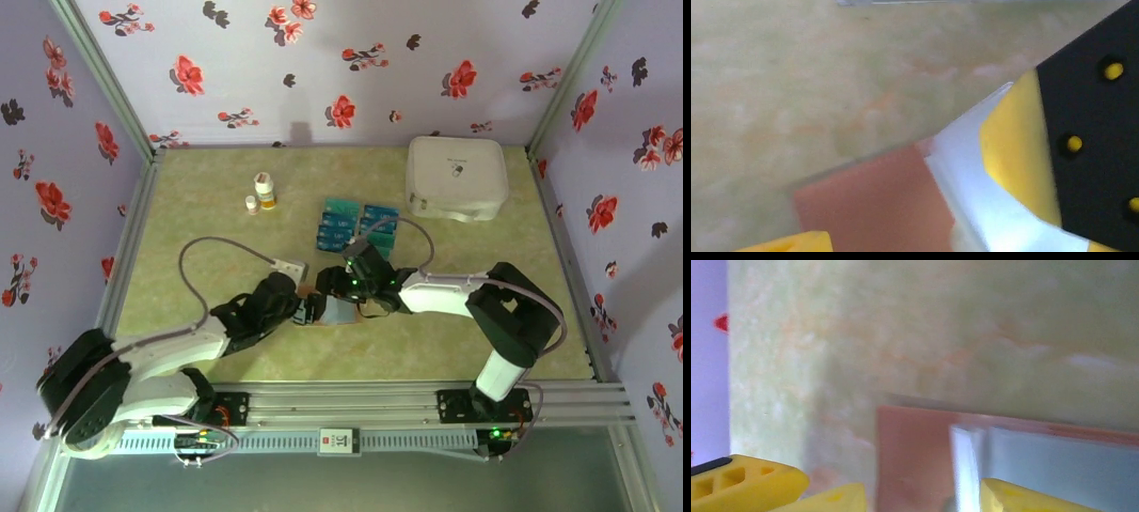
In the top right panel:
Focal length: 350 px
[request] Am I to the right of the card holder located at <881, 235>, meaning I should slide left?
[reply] yes
